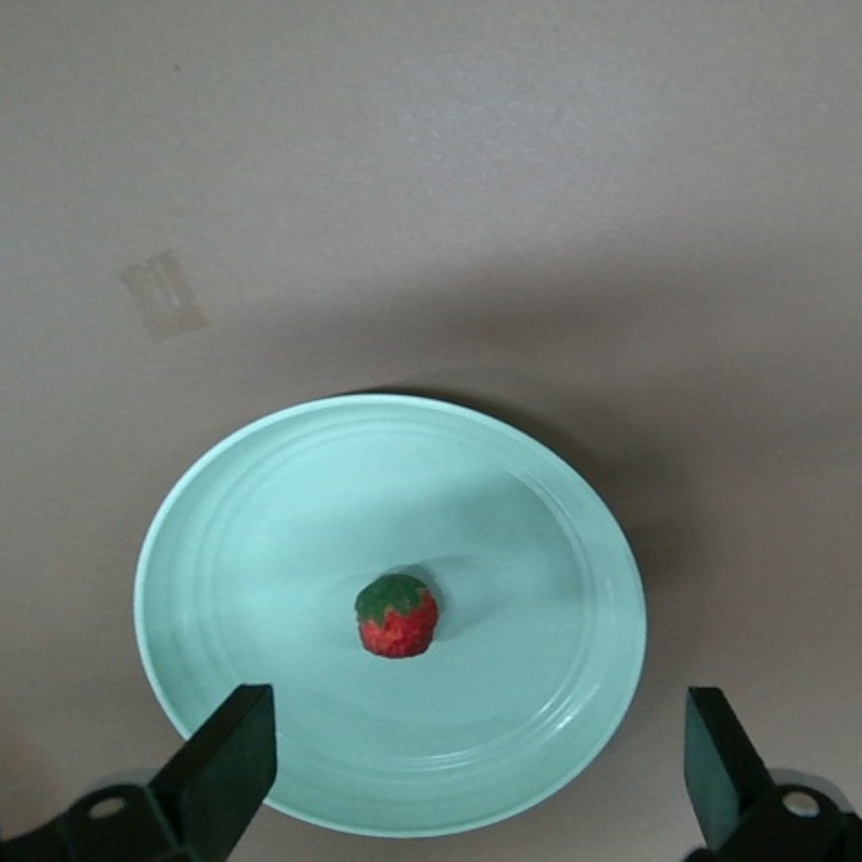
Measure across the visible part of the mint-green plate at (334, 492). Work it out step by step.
Actual size ≈ 19.4 cm
Edges: (202, 458), (582, 768)
Size in the image = √((582 − 202)² + (768 − 458)²) = 490 px
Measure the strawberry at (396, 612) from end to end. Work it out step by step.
Actual size ≈ 3.2 cm
Edges: (396, 573), (396, 658)
Size in the image = 658 − 573 = 85 px
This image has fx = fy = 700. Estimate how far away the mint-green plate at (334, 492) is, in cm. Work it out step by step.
Distance = focal length × actual size ÷ size in the image = 700 × 19.4 ÷ 490 = 27.7 cm
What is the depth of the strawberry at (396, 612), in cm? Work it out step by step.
Distance = focal length × actual size ÷ size in the image = 700 × 3.2 ÷ 85 = 26.4 cm
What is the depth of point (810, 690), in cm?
30.9
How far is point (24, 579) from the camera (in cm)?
29.0
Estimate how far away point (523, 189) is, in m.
0.248
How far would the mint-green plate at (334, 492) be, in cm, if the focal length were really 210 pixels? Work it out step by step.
Distance = focal length × actual size ÷ size in the image = 210 × 19.4 ÷ 490 = 8.3 cm
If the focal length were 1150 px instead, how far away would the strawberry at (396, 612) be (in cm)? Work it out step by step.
Distance = focal length × actual size ÷ size in the image = 1150 × 3.2 ÷ 85 = 43.3 cm
